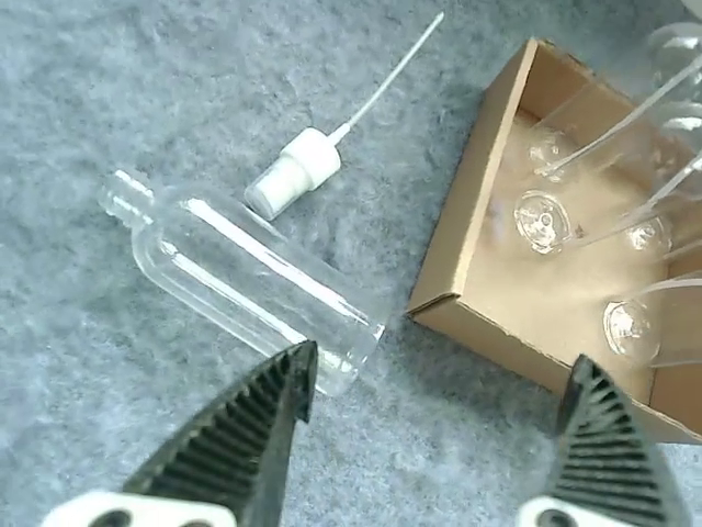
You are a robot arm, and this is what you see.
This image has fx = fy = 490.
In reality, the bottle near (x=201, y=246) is 0.048 metres wide.
